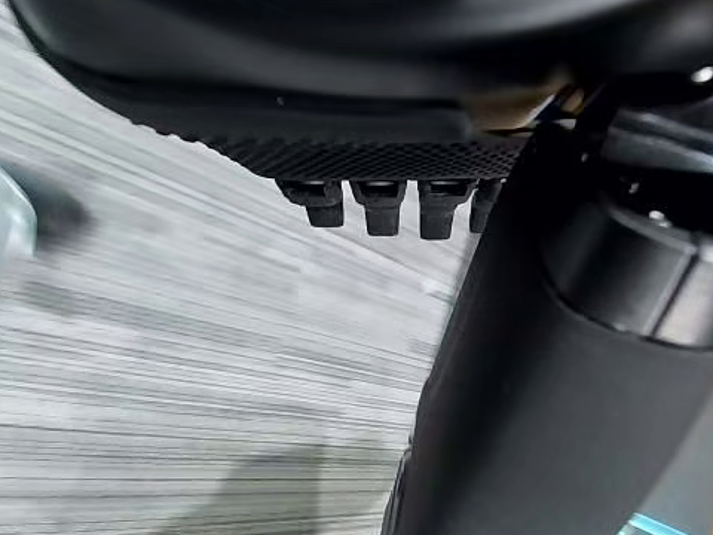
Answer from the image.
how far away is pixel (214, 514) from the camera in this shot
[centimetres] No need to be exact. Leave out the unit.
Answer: 72
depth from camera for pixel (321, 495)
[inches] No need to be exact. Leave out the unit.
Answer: 33
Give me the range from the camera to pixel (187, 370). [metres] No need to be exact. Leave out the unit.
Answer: 0.67
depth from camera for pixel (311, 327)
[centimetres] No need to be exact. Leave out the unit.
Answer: 78
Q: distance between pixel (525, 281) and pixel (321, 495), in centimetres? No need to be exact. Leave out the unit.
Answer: 88
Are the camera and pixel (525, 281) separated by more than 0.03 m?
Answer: yes
